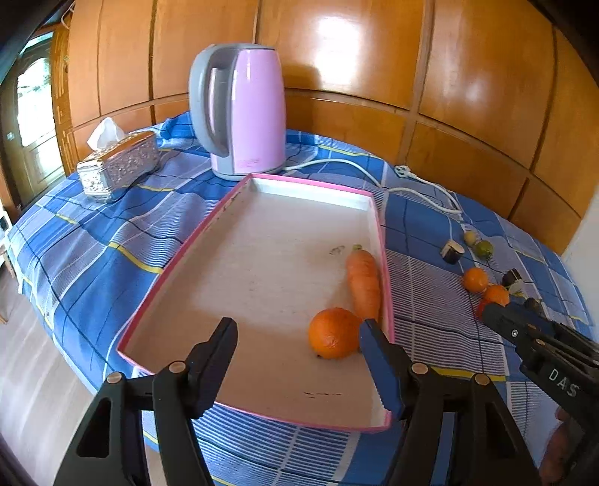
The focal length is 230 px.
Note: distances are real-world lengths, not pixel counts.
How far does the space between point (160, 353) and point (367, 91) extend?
1.887 feet

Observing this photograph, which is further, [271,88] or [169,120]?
[169,120]

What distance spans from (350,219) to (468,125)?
0.420 meters

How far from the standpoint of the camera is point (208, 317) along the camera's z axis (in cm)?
17.8

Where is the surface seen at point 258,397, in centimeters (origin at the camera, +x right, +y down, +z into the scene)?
(-2.7, 9.4, 13.6)

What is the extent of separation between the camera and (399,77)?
0.347m

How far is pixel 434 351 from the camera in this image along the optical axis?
17.2cm

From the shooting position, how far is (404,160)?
477 millimetres

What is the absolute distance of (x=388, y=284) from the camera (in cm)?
18.4

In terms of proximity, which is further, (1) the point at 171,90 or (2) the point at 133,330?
(1) the point at 171,90

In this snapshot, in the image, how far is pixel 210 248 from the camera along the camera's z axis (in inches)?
9.21

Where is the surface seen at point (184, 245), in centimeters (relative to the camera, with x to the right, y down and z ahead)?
(-10.6, -1.4, 19.8)

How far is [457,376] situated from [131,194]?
21.56 inches

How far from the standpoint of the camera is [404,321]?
0.195m

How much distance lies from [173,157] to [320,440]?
1.920ft

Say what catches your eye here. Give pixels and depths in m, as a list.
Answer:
- pink-rimmed tray (388, 299): 0.173 m
- pink kettle (243, 112): 0.292 m
- carrot (363, 284): 0.188 m
- silver tissue box (118, 166): 0.310 m

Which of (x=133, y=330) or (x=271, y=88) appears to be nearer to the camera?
(x=133, y=330)

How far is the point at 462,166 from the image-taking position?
1.396 ft
